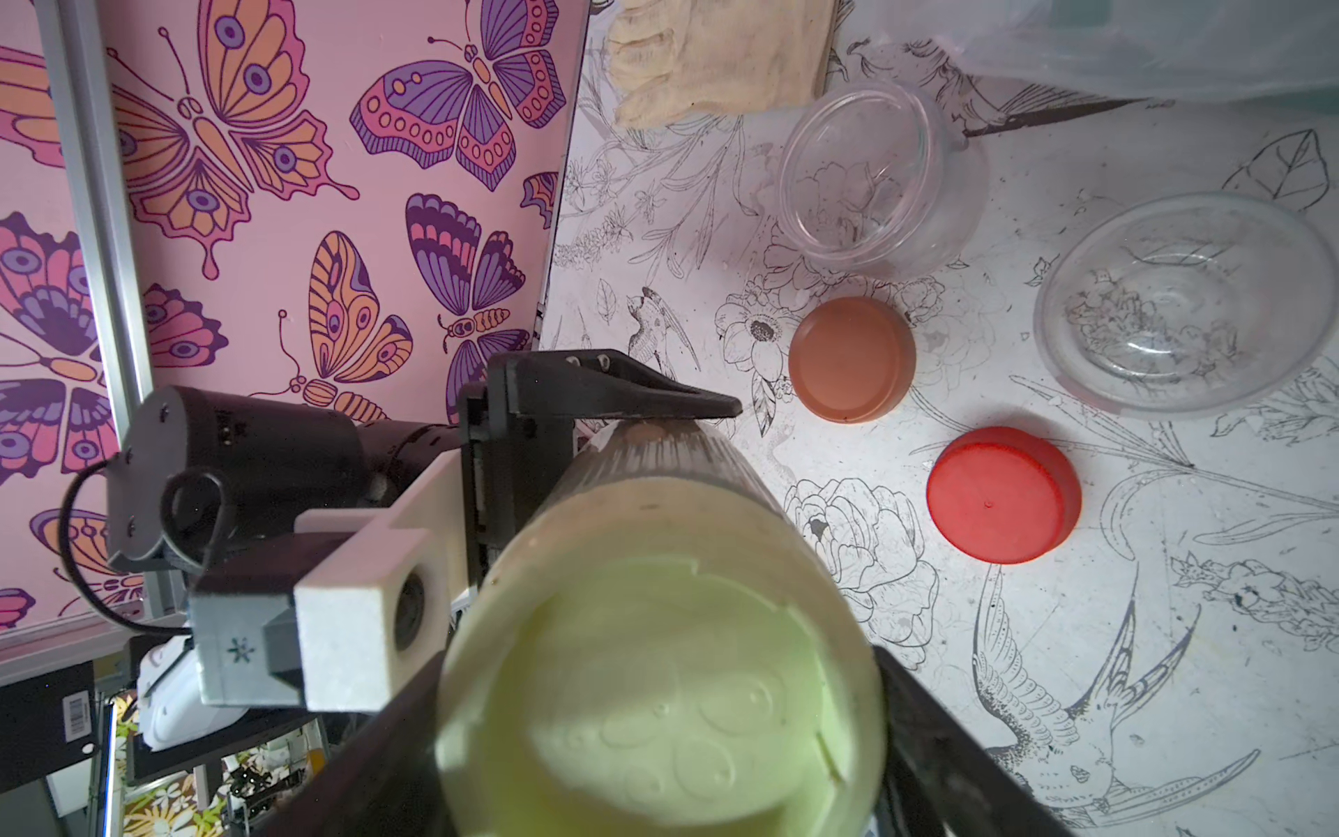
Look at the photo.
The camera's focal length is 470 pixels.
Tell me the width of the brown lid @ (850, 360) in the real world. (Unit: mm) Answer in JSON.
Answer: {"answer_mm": 83}
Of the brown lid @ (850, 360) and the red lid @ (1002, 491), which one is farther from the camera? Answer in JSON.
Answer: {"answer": "brown lid"}
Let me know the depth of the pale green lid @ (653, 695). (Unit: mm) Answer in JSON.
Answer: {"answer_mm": 80}
